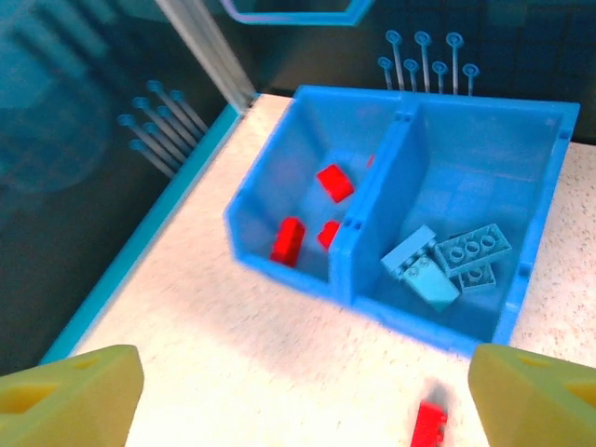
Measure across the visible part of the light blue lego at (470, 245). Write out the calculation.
Physical size ≈ 3.5 cm
Endpoints: (466, 234), (478, 266)
Size in the image = sqrt((478 - 466)^2 + (266 - 234)^2) = 34 px
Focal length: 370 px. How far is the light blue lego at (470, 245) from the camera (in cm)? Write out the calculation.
Distance = focal length * physical size / size in the image = 370 * 3.5 / 34 = 38.1 cm
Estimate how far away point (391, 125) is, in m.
0.39
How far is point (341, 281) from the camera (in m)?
0.36
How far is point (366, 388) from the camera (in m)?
0.38
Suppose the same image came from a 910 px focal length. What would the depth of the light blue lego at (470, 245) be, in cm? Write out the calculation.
Distance = focal length * physical size / size in the image = 910 * 3.5 / 34 = 93.7 cm
